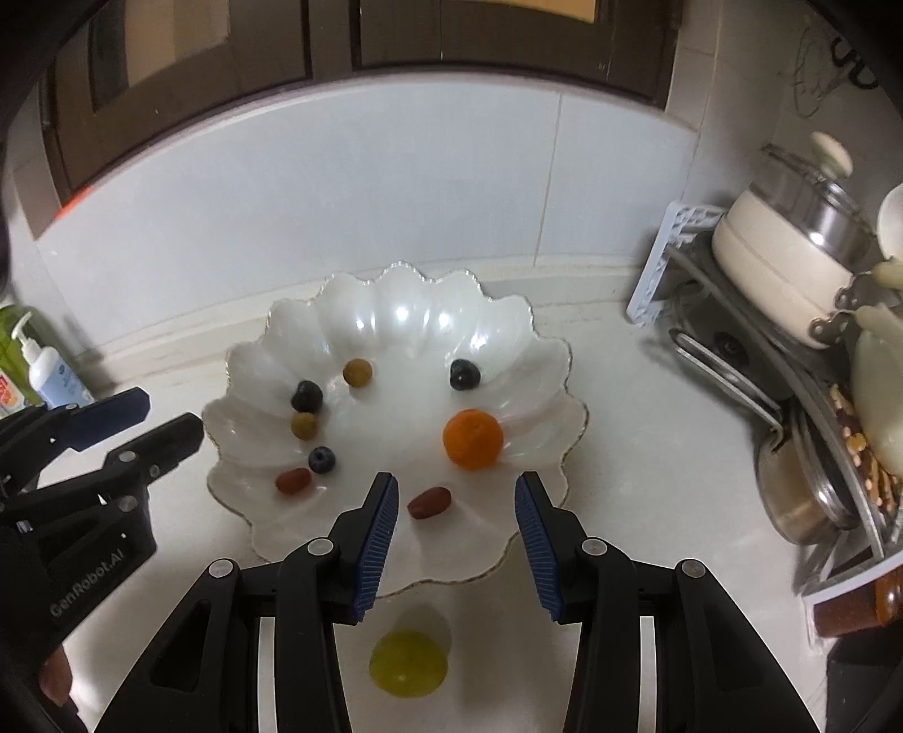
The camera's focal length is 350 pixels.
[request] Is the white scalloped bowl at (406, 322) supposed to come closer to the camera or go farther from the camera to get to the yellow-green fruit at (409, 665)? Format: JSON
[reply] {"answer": "closer"}
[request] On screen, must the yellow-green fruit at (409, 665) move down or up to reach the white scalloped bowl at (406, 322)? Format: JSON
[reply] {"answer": "up"}
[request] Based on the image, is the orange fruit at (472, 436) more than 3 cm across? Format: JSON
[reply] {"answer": true}
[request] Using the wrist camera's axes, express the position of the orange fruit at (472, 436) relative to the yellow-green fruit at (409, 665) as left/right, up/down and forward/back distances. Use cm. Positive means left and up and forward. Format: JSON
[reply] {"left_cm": -3.8, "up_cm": 12.3, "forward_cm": 9.9}
